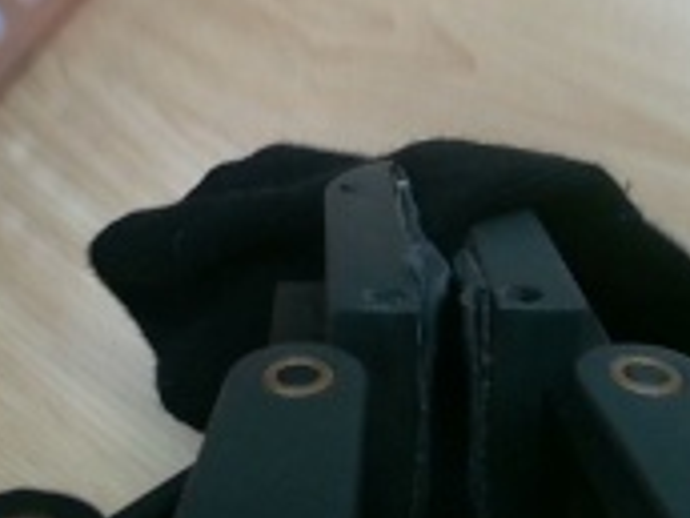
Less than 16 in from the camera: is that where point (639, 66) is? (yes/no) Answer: Yes
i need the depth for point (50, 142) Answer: 9.0 in.
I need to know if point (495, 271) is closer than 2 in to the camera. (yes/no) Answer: No
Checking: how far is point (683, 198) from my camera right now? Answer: Approximately 8.2 in.
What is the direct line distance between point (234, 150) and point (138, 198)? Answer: It comes to 1.1 in.
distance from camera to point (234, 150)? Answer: Depth: 8.8 in.
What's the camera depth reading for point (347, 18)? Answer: 9.3 in from the camera.
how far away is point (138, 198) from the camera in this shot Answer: It's about 8.7 in away.
